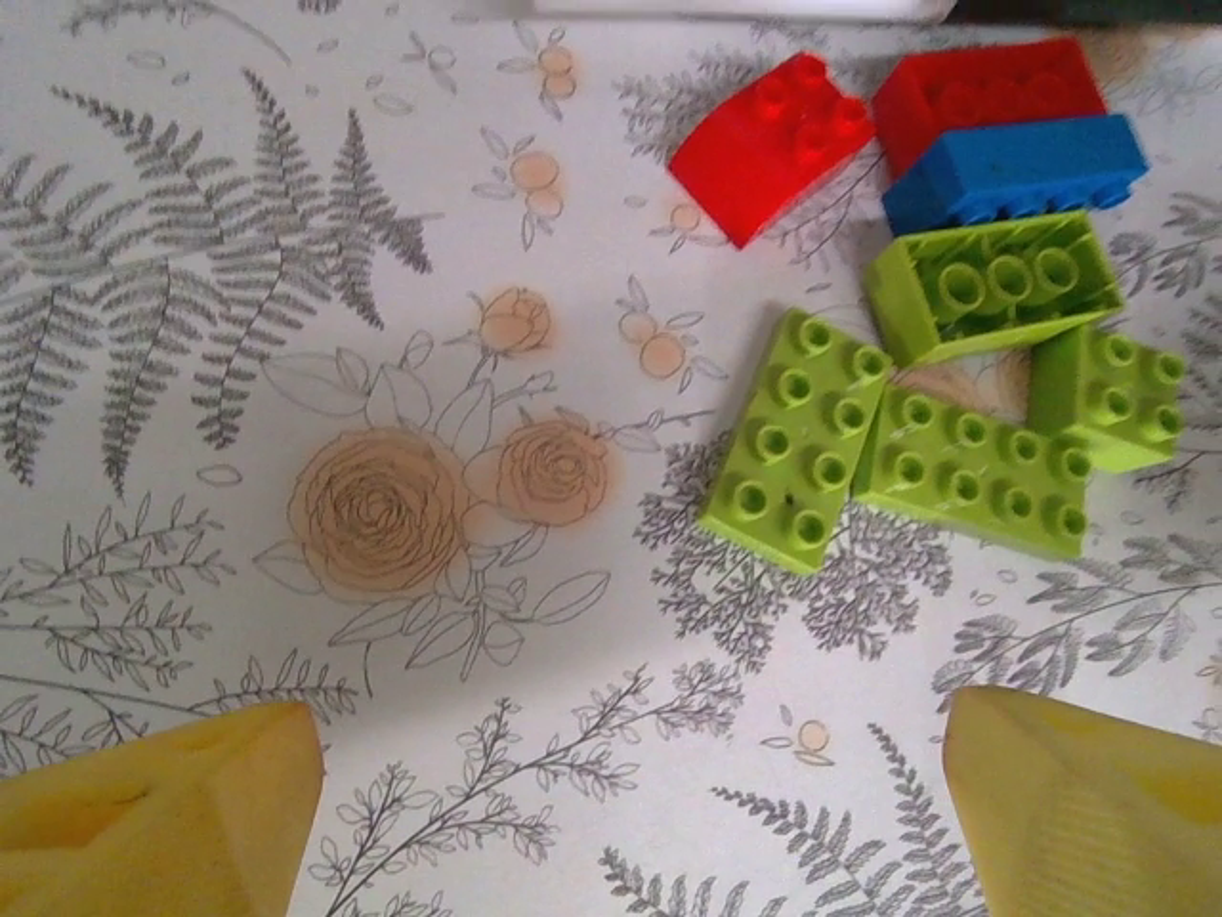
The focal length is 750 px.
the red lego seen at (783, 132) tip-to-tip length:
49 millimeters
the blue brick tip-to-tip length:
67 millimeters
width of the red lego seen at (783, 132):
32 millimeters
